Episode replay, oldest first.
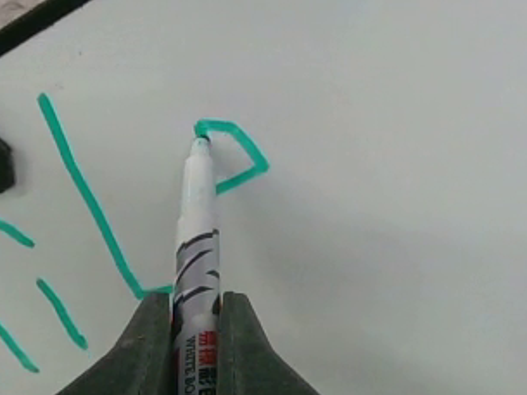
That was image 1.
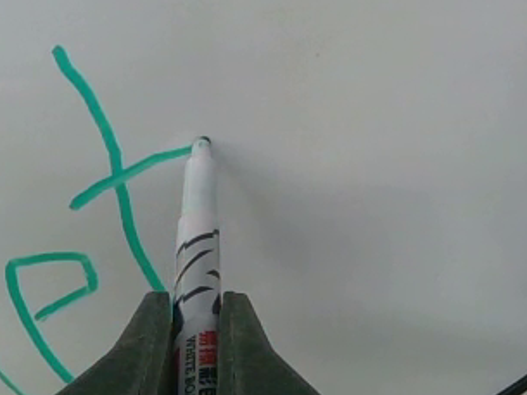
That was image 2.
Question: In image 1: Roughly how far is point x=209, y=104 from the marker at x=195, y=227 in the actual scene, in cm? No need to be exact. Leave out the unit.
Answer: 3

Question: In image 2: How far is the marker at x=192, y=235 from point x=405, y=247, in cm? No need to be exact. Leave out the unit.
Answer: 7

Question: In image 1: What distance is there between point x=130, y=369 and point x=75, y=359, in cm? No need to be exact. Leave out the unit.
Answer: 11

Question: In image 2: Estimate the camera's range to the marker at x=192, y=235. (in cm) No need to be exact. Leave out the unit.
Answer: 15

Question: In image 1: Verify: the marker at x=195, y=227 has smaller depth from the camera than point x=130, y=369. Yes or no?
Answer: No.

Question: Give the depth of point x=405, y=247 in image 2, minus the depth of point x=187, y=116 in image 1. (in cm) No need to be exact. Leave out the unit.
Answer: 3

